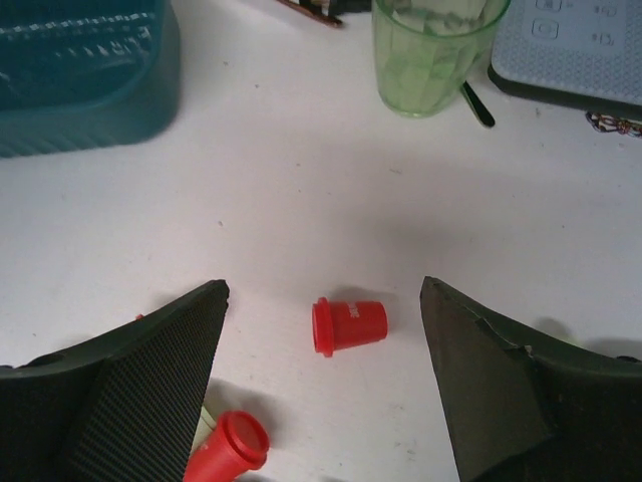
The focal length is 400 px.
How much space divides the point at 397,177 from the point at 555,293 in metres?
0.133

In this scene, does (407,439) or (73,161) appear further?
(73,161)

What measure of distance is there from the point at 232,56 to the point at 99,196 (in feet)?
0.524

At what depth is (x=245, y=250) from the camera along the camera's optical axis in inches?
10.96

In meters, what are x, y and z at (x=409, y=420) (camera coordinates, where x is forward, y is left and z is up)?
(0.238, -0.052, -0.107)

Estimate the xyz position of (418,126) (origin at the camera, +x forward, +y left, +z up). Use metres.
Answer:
(0.306, -0.074, 0.091)

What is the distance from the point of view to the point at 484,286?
0.263m

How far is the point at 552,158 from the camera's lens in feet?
0.959

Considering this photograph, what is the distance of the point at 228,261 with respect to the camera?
0.905 feet

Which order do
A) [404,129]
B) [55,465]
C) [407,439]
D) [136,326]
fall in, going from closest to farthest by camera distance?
[55,465] → [136,326] → [407,439] → [404,129]

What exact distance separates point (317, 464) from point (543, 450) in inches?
7.67

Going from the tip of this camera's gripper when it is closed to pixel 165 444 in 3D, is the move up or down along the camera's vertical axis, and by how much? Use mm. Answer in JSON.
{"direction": "down", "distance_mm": 32}

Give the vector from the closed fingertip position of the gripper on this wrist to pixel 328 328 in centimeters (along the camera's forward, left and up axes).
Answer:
(7.9, -0.8, -3.1)

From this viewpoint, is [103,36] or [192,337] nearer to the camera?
[192,337]

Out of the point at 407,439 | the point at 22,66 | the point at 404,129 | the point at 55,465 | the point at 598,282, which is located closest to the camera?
the point at 55,465

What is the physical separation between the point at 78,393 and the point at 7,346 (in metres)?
0.269

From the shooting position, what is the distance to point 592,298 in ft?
0.845

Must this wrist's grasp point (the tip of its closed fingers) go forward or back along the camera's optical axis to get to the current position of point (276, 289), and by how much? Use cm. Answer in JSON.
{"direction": "forward", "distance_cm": 11.9}

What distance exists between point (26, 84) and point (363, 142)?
292mm

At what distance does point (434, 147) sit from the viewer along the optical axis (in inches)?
11.79

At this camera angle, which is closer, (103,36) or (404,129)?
(404,129)

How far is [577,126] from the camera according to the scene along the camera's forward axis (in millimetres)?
300

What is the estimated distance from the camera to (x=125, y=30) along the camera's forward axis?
0.348 metres

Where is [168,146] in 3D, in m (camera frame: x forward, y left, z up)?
(0.310, 0.123, 0.077)

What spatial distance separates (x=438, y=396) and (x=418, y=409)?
0.015 metres

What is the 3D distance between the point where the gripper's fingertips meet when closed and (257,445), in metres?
0.119

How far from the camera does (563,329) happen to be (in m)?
0.252
